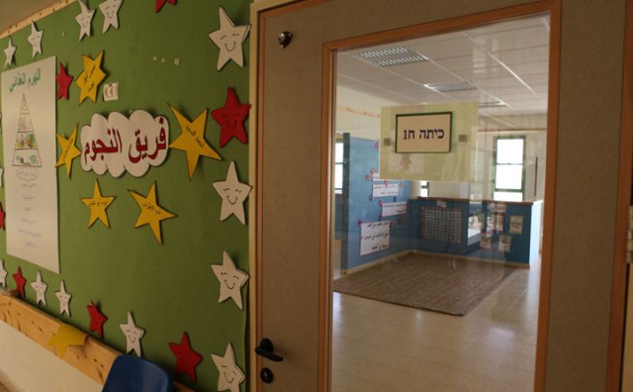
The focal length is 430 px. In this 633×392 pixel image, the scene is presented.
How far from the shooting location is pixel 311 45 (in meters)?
1.48

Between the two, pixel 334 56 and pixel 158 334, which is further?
pixel 158 334

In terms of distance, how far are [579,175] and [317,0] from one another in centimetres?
97

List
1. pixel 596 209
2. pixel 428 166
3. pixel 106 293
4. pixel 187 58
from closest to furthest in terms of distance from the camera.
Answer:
pixel 596 209 < pixel 428 166 < pixel 187 58 < pixel 106 293

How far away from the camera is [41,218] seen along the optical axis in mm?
2855

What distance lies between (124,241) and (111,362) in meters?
0.65

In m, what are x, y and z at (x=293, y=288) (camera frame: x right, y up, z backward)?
(-0.09, -0.34, -1.57)

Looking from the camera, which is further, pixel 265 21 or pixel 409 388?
pixel 409 388

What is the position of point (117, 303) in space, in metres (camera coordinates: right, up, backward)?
(-1.09, -0.59, -2.34)

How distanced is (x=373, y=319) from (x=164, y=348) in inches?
41.0

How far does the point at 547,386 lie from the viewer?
1.06 metres

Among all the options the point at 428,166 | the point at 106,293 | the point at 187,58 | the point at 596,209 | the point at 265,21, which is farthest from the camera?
the point at 106,293

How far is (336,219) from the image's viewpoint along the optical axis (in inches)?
60.8

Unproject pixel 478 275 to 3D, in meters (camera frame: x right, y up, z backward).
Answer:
(0.63, -0.31, -1.68)

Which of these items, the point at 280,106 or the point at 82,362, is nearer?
the point at 280,106

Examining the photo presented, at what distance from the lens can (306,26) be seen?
4.87 feet

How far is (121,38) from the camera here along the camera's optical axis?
7.18 feet

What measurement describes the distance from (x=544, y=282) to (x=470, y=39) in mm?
705

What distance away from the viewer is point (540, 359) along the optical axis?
1.08 meters

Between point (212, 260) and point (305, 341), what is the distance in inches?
21.5

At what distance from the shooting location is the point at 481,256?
1.53m

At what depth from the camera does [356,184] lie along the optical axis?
5.22 ft

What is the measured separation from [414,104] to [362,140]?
0.20 metres
